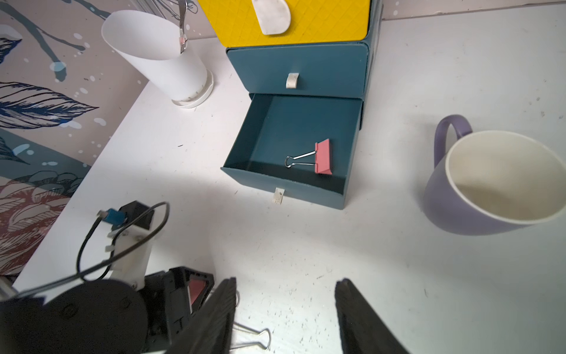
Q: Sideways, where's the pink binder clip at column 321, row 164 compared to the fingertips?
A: Looks like 57 millimeters to the right.
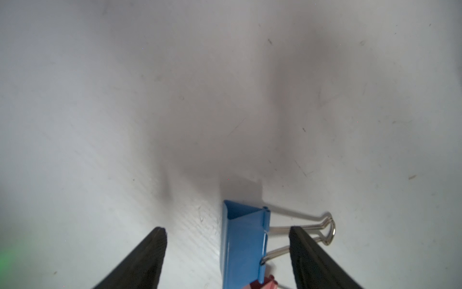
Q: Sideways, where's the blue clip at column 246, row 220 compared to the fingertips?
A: Looks like 12 millimeters to the right.
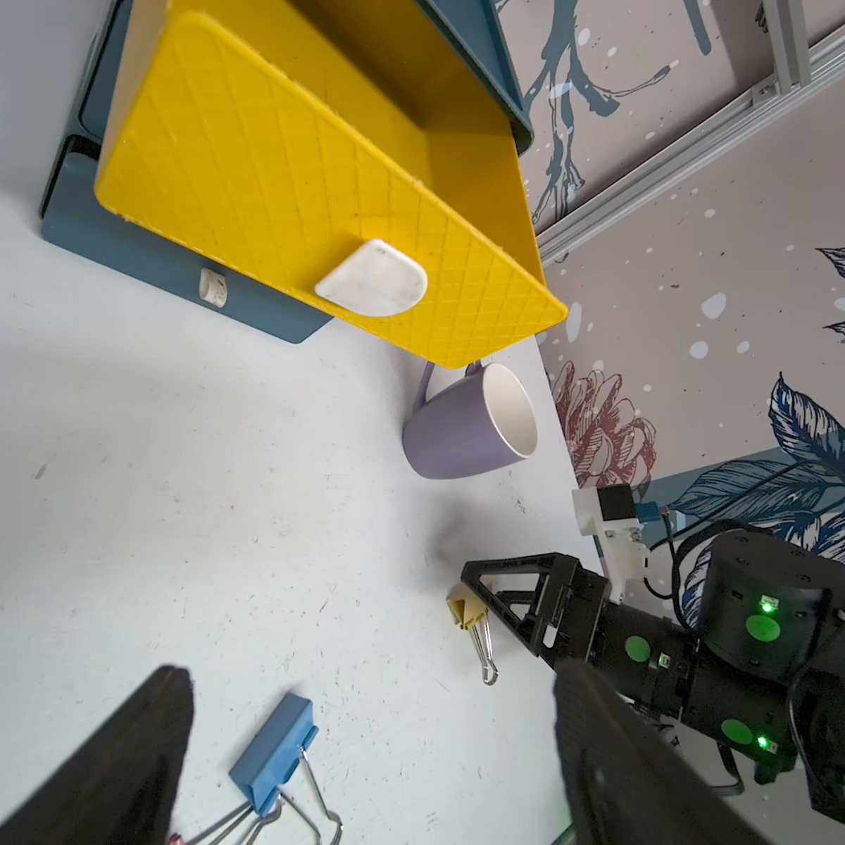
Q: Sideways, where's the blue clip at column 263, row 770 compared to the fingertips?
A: Looks like 59 millimeters to the left.
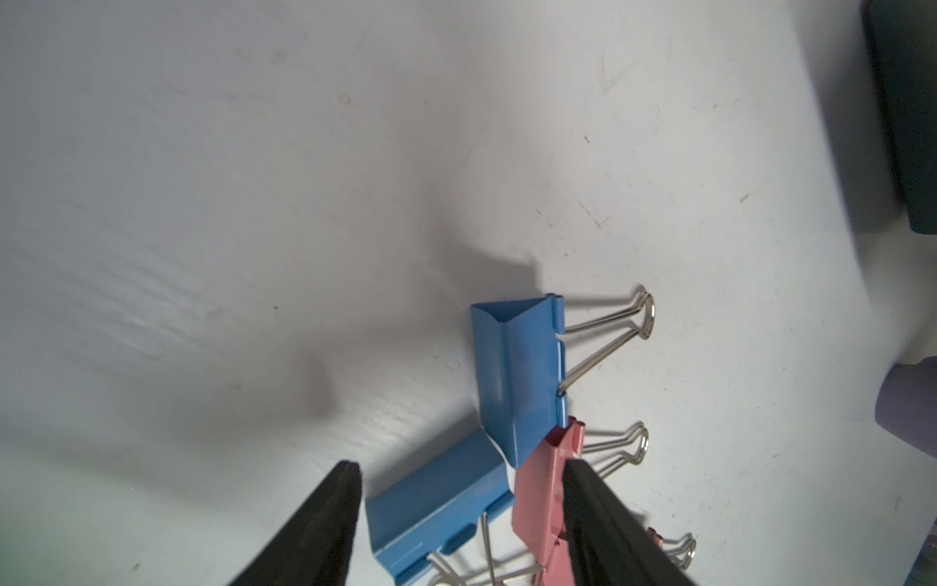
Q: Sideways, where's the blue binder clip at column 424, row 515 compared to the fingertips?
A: Looks like 13 millimeters to the left.
